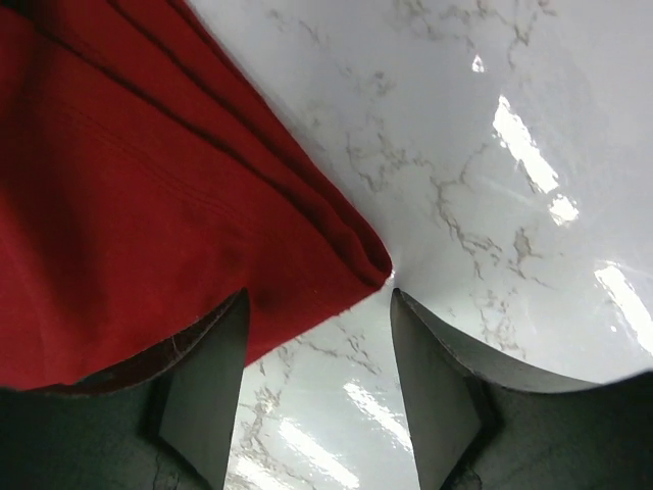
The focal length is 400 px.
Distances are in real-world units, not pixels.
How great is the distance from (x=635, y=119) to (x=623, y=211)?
0.091 feet

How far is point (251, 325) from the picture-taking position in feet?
0.519

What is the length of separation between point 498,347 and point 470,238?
1.99 inches

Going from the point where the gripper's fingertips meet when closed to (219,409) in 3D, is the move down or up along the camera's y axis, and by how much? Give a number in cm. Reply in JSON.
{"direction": "down", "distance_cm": 2.3}

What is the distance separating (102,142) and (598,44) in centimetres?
14.7

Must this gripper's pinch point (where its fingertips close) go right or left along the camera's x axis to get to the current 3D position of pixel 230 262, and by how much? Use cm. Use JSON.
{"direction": "left", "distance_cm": 3.3}

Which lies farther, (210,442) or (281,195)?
(281,195)

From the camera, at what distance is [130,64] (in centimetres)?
12.0

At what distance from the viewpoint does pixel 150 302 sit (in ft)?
0.528

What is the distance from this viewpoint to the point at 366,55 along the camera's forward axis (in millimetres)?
111

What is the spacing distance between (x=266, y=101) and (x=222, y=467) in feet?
0.351

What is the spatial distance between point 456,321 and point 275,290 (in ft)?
0.227

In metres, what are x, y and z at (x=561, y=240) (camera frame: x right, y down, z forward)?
(0.076, -0.002, 0.127)

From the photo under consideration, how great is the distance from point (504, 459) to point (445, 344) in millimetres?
34

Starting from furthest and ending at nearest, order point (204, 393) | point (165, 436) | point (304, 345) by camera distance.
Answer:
point (304, 345) → point (204, 393) → point (165, 436)

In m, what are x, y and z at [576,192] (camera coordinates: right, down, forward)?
(0.076, -0.016, 0.119)

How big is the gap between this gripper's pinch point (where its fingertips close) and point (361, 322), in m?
0.022

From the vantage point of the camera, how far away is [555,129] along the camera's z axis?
11.1cm

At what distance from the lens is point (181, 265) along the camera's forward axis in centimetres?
15.1

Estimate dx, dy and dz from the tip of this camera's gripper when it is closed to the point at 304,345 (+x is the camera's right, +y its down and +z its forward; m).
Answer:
(-0.007, 0.022, 0.024)

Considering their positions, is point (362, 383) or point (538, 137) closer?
point (538, 137)

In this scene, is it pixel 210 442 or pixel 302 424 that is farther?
pixel 302 424

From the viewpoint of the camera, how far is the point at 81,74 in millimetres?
122

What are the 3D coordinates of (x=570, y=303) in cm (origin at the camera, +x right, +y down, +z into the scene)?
(8.6, 2.0, 13.9)

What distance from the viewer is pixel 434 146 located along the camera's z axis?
0.120m

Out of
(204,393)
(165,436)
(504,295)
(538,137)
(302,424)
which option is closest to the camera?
(165,436)

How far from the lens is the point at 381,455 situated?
0.204 m
